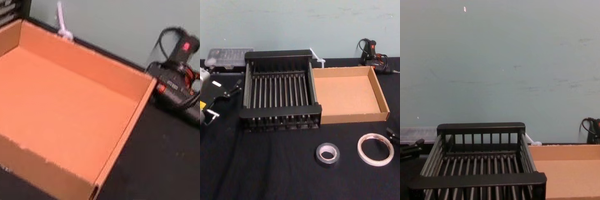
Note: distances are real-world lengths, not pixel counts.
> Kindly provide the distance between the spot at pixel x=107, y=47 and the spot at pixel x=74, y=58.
around 4.4 inches
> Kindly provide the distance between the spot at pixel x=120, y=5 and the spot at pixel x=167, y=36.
around 3.2 inches
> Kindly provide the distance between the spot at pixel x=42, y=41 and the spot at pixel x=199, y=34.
around 8.5 inches
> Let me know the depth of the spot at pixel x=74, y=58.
around 16.9 inches
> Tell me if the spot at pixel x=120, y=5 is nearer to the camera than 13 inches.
no
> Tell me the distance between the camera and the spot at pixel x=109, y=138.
around 13.9 inches
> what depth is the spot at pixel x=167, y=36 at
around 19.1 inches
